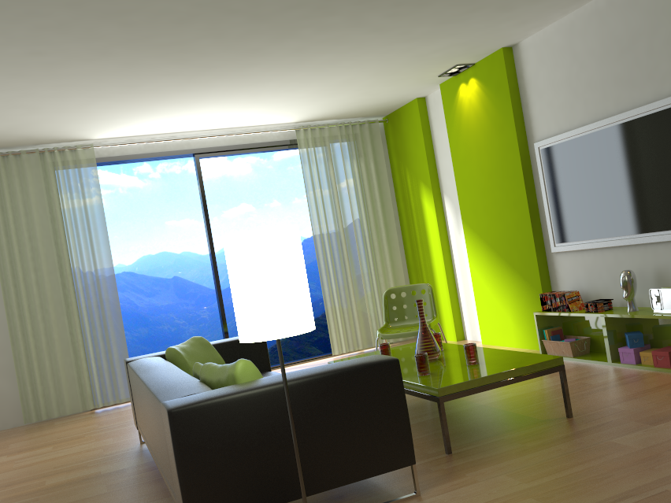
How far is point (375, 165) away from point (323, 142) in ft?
2.16

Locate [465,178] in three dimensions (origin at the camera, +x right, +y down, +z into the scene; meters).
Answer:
(1.27, -0.71, 6.77)

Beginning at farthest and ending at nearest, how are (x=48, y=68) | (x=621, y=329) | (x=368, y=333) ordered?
1. (x=368, y=333)
2. (x=621, y=329)
3. (x=48, y=68)

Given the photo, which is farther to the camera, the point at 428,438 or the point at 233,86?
the point at 233,86

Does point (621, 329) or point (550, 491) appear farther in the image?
point (621, 329)

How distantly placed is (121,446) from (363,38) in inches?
135

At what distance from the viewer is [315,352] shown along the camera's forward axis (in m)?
13.8

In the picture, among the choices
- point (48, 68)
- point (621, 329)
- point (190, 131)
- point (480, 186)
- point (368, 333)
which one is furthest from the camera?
point (368, 333)

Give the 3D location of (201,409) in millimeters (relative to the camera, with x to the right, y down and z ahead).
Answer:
(-525, 620, 2743)

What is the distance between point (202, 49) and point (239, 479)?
307cm

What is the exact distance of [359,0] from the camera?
4307 millimetres

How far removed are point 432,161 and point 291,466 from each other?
5.10m

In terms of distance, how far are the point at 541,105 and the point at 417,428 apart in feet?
9.84

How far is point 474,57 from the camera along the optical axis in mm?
6111

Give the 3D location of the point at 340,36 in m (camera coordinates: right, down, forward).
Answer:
(0.04, -1.52, 4.96)

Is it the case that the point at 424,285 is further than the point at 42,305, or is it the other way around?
the point at 42,305

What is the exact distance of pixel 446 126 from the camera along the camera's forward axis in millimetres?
6950

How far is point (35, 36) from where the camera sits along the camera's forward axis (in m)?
4.08

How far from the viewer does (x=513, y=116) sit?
5.94 m

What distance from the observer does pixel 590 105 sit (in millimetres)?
5208

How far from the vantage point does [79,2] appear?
371 cm

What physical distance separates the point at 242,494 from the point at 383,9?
10.4 feet

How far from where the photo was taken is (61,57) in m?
4.49
